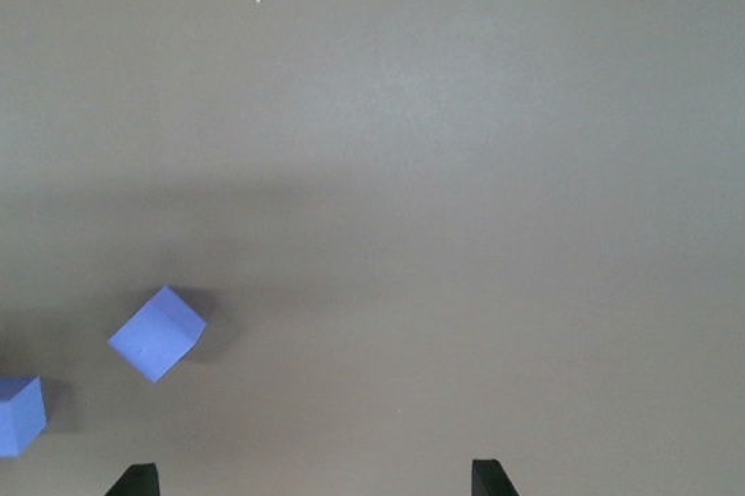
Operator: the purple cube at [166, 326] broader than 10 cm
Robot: no
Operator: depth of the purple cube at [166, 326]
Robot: 50.7 cm
